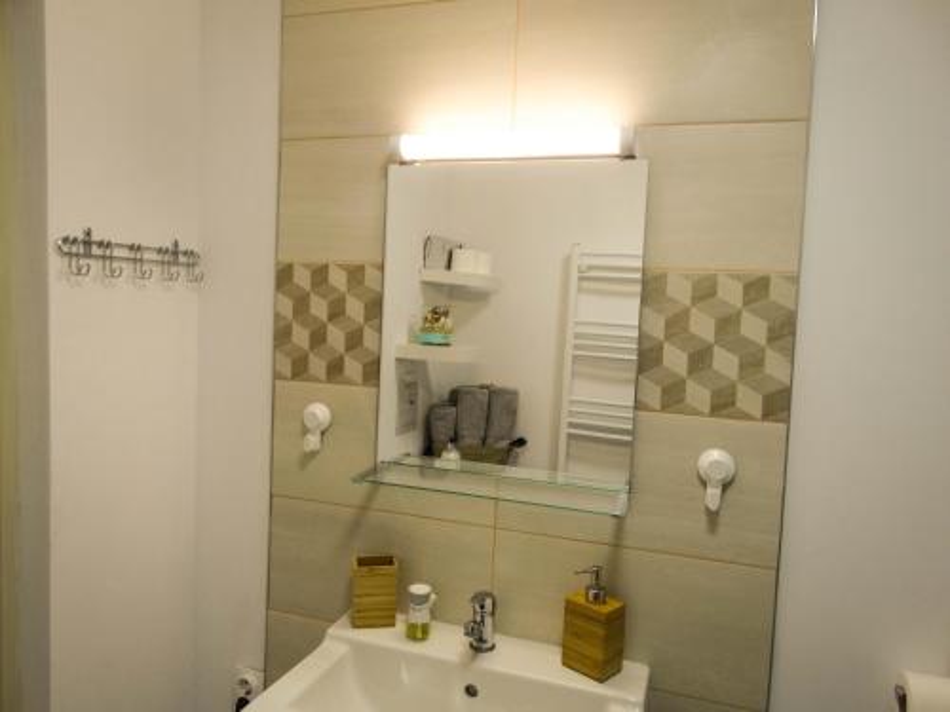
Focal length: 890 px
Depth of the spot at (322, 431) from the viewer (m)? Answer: 1.64 m or so.
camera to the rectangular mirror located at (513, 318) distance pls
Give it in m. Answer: About 1.51 m.
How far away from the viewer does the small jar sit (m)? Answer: Roughly 1.50 m.
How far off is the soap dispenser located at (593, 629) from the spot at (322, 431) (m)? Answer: Roughly 0.60 m.
